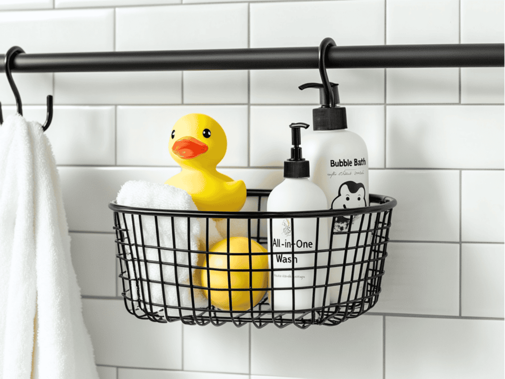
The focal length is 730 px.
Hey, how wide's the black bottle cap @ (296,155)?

0.9 inches

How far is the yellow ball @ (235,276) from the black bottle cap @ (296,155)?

5.2 inches

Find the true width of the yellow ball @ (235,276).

2.6 inches

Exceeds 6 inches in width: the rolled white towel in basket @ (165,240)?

no

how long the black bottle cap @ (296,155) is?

2.1 inches

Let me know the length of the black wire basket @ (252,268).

10.2 inches

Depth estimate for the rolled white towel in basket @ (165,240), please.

28.5 inches

